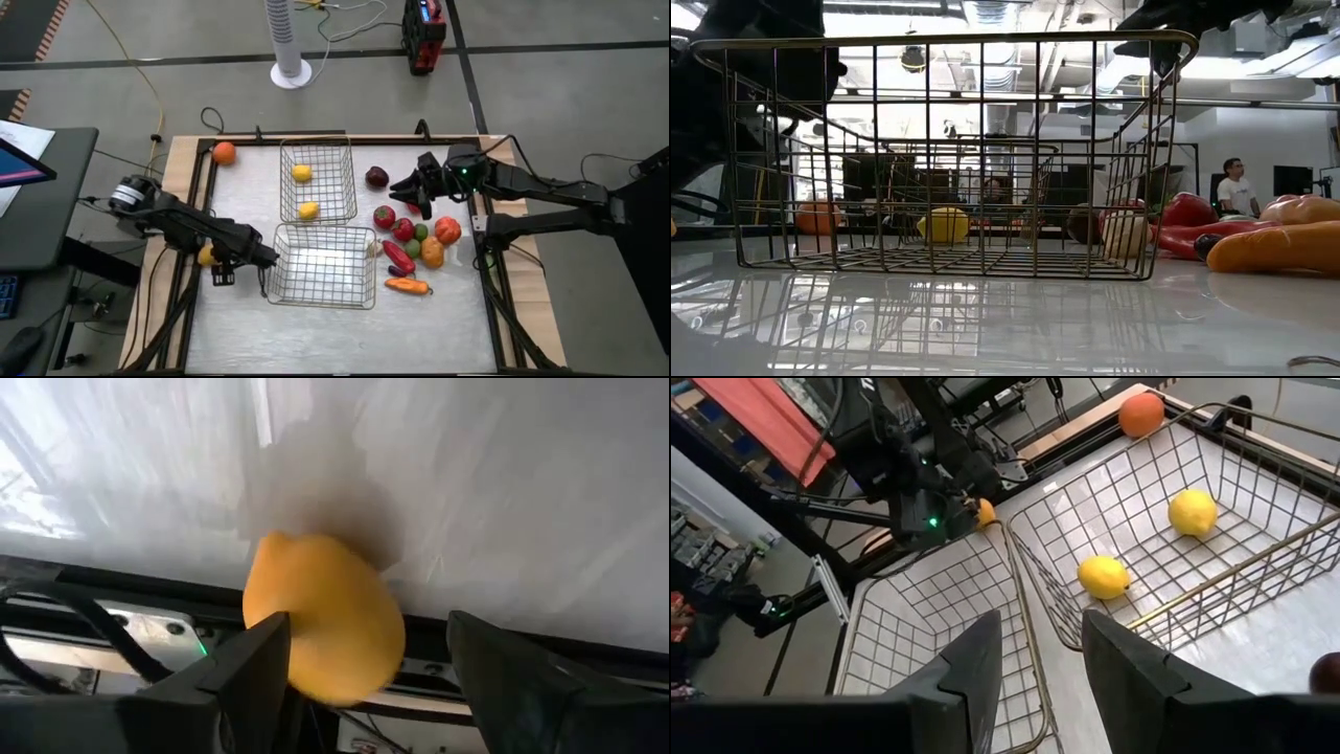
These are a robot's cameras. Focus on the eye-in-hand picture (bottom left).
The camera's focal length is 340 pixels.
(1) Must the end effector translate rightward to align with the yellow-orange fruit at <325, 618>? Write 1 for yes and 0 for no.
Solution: 0
